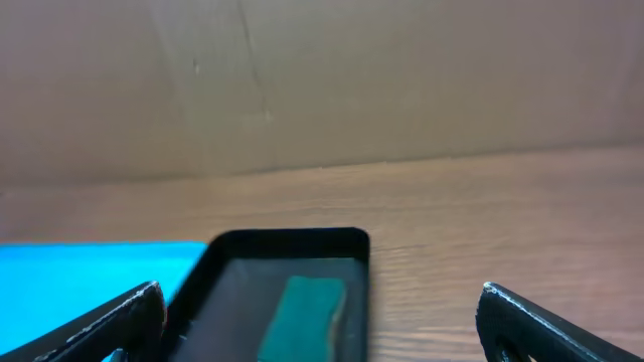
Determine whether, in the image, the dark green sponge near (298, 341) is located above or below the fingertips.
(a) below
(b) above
(a) below
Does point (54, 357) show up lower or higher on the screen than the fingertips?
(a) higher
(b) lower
(b) lower
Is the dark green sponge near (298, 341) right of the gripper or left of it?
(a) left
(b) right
(a) left
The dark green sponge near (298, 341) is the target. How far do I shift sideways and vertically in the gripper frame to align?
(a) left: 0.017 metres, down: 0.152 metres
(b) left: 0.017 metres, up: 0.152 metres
(a) left: 0.017 metres, down: 0.152 metres
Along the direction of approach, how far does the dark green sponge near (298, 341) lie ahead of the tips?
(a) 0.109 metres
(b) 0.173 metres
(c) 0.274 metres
(a) 0.109 metres
